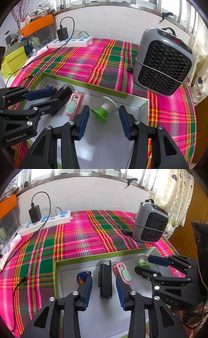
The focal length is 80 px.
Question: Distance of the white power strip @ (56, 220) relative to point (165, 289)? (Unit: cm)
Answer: Around 33.9 centimetres, point to point.

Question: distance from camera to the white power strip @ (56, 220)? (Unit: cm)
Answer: It's about 23.0 centimetres away.

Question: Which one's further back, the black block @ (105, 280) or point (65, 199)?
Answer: point (65, 199)

